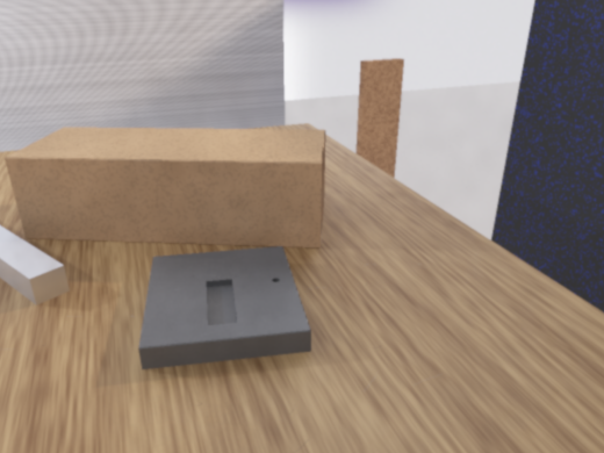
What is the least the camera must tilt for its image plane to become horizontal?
Approximately 65°.

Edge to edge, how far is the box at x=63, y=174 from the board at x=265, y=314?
Approximately 0.8 in.

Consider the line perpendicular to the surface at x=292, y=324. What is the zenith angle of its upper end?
Approximately 0°.

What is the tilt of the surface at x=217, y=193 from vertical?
Approximately 0°.

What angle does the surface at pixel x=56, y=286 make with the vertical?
Approximately 0°.

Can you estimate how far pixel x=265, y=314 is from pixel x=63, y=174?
Approximately 7.0 in.

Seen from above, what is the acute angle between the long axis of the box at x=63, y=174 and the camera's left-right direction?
Approximately 4°.

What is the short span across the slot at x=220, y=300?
Approximately 0.6 in.

